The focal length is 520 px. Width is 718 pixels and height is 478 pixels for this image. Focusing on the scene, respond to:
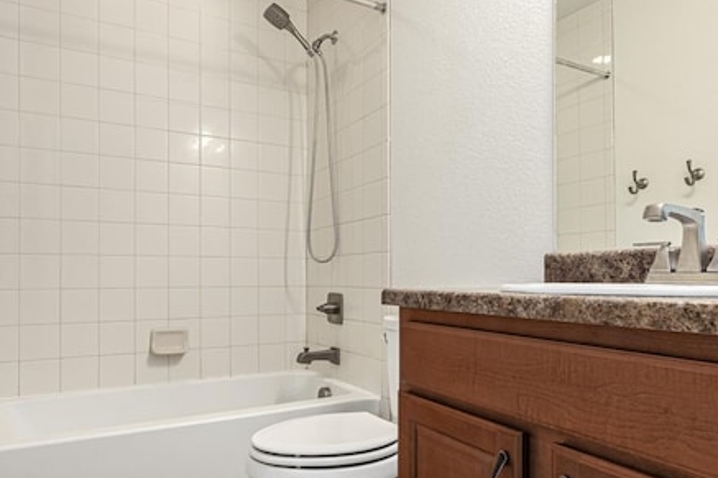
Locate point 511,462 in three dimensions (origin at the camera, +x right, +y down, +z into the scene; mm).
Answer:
(243, 358, 820)

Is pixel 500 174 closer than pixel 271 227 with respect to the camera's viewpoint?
Yes

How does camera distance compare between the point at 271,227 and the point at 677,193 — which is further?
the point at 271,227

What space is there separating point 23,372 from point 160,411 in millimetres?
587

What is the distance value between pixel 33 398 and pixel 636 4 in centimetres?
248

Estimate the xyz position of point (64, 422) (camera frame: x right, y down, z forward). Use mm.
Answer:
(-1243, 778, 2102)

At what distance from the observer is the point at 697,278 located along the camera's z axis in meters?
1.05

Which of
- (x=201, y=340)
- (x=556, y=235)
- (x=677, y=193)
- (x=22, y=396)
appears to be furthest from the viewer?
(x=201, y=340)

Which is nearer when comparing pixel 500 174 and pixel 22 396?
pixel 500 174

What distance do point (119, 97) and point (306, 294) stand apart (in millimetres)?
1316

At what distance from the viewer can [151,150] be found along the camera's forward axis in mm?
2411

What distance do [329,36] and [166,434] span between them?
6.17ft

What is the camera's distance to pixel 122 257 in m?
2.32

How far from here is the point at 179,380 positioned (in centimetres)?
240

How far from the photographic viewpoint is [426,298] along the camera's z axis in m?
1.03

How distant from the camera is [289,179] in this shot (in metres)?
2.77

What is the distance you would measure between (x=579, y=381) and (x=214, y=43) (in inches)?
95.3

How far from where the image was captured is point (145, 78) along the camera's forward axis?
2407mm

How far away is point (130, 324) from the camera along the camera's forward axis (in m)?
2.32

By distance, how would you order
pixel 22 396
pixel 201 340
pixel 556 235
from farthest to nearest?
pixel 201 340, pixel 22 396, pixel 556 235

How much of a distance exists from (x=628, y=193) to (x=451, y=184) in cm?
59

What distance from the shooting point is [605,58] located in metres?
1.38

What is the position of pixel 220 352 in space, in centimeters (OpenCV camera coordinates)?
(-69, 56, 251)
